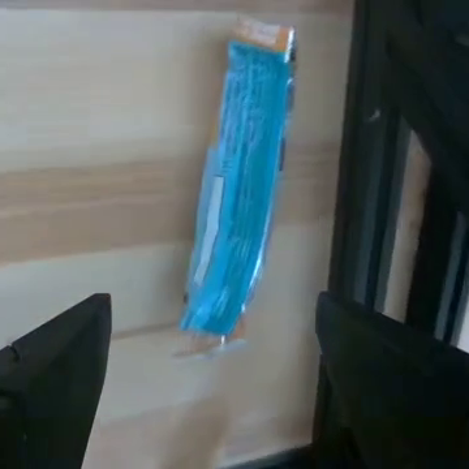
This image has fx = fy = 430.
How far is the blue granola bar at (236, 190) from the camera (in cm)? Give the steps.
True span ~ 3.1 cm
Edge pixels: (202, 184), (274, 198)
Apparent span = sqrt((274 - 202)**2 + (198 - 184)**2) = 73 px
Distance = focal length * true span / apparent span = 430 * 3.1 / 73 = 18.3 cm
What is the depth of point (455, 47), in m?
0.146
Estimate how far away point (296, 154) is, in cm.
19.2
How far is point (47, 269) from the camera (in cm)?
17.3
